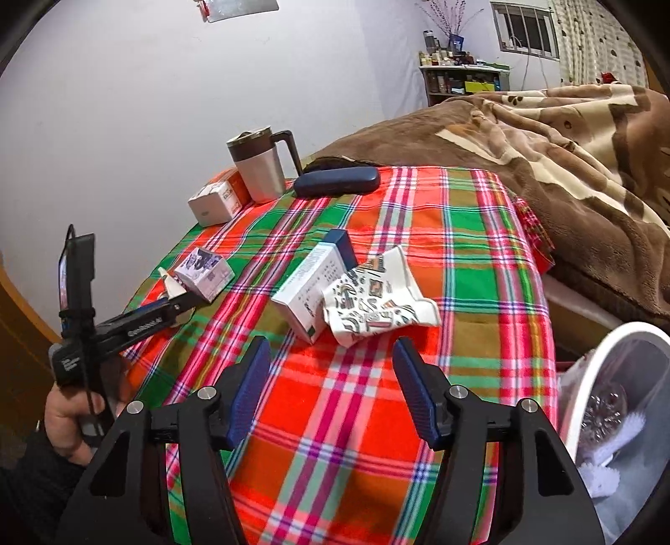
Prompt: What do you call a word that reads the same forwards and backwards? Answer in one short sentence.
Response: It is called a palindrome.

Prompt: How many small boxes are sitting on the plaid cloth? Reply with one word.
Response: Three

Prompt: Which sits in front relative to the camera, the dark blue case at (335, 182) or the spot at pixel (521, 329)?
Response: the spot at pixel (521, 329)

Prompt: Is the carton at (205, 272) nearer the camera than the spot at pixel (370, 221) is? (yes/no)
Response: yes

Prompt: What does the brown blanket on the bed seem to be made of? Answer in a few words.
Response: Soft, plush fabric

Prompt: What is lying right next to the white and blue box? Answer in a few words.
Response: A crumpled printed paper

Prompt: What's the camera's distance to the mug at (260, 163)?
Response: roughly 16.2 in

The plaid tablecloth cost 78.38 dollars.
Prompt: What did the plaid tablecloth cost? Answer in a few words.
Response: 78.38 dollars

